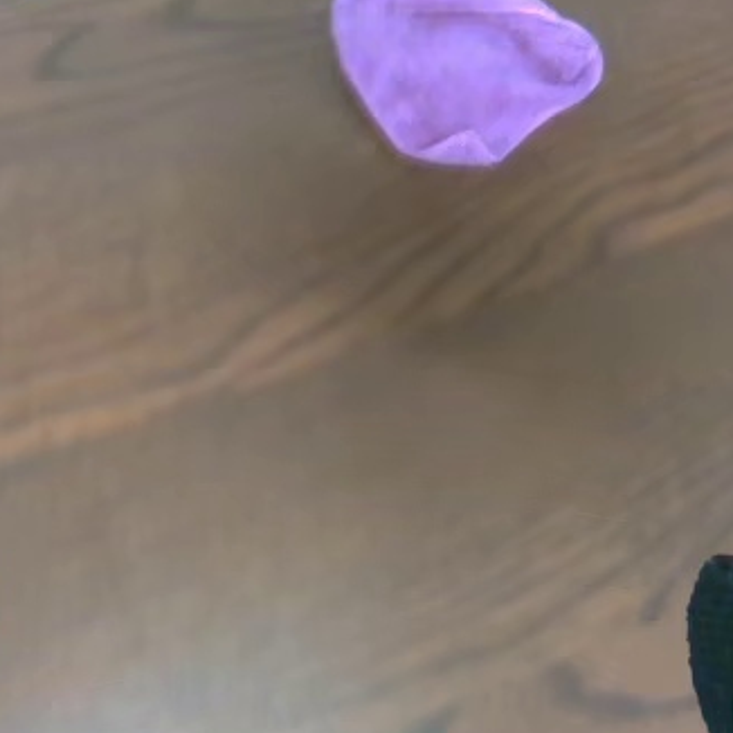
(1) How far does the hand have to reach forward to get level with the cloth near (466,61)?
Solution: 37.7 centimeters
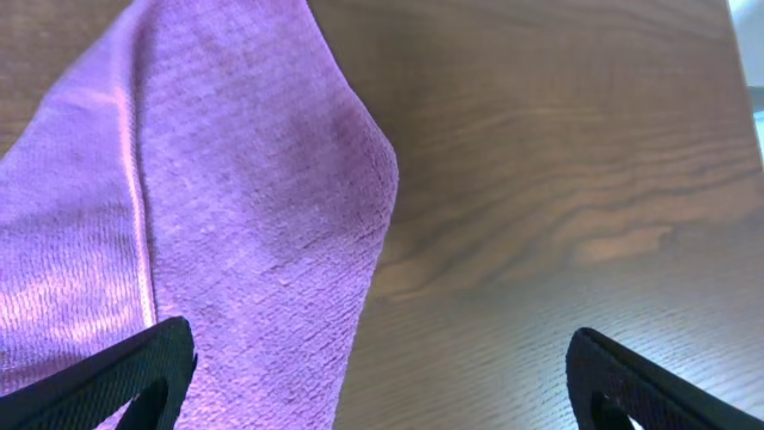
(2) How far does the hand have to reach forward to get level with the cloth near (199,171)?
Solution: 13.0 centimeters
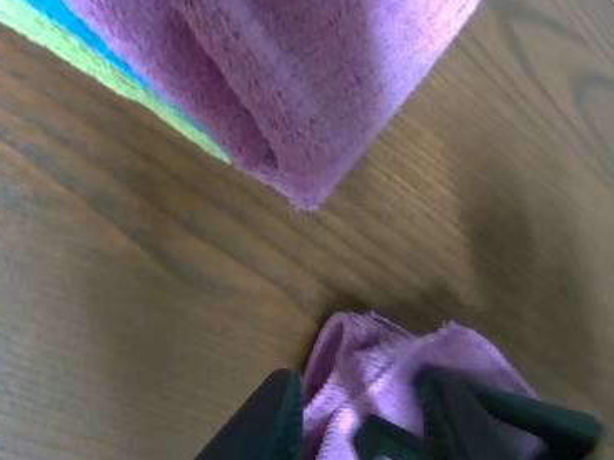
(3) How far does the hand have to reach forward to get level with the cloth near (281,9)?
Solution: 11.1 centimeters
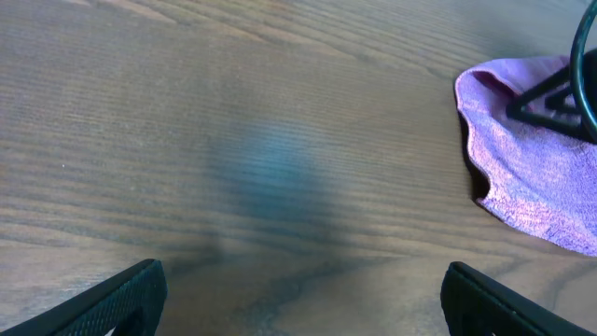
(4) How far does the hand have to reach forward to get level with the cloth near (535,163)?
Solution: 18.7 centimeters
